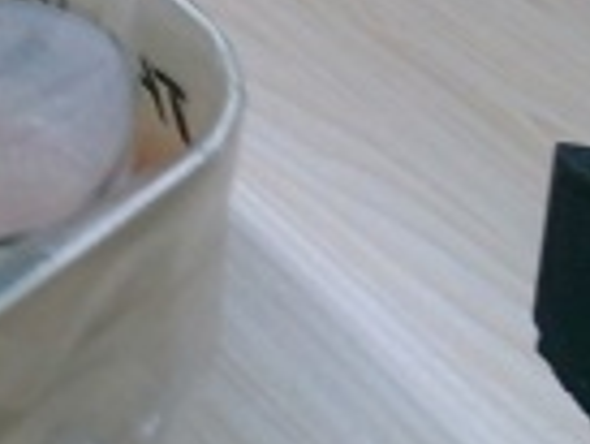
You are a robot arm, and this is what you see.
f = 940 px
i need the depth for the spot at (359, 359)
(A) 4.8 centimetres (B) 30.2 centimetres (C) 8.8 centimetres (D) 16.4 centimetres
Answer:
(B)
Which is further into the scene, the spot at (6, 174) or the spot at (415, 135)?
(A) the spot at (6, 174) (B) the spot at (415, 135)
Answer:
(B)
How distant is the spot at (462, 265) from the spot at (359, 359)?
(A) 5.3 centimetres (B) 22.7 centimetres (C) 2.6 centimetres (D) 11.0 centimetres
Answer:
(A)
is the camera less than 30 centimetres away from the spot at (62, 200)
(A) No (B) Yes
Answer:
(B)
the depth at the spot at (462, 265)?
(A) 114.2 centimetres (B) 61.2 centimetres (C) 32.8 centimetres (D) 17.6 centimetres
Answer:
(C)
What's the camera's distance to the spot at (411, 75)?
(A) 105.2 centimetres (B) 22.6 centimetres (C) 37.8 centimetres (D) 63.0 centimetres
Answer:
(C)
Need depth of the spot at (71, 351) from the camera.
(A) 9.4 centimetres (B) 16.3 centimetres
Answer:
(B)
